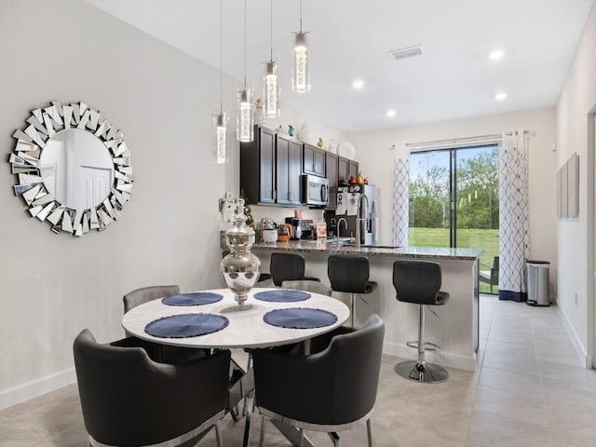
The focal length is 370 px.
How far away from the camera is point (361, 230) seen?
607cm

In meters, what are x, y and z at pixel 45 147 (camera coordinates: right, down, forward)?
(-1.77, -0.53, 2.56)

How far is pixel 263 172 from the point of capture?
4.32 m

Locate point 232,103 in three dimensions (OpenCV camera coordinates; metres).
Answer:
(-0.77, -1.40, 4.29)

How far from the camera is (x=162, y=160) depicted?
11.4ft

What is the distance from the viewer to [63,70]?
271 cm

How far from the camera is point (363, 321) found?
3.60 metres

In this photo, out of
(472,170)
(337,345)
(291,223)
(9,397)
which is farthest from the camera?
(472,170)

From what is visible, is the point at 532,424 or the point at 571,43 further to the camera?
the point at 571,43

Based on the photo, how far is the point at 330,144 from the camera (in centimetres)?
629

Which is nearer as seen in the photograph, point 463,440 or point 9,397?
point 463,440

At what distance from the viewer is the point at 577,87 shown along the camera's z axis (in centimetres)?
361

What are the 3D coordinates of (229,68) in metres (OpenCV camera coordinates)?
(-0.76, -1.73, 4.07)

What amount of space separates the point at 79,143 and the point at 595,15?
4.07 metres

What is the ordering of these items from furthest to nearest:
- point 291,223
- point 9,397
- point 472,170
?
point 472,170
point 291,223
point 9,397

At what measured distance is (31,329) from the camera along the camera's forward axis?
8.39 feet

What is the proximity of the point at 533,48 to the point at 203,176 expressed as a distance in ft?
11.7

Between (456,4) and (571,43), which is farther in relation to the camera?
(571,43)

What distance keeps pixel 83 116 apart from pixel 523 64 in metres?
4.37

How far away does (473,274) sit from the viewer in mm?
3121

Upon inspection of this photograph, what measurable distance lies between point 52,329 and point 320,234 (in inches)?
149

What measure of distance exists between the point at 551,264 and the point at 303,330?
5.40 m

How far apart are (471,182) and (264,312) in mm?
5440
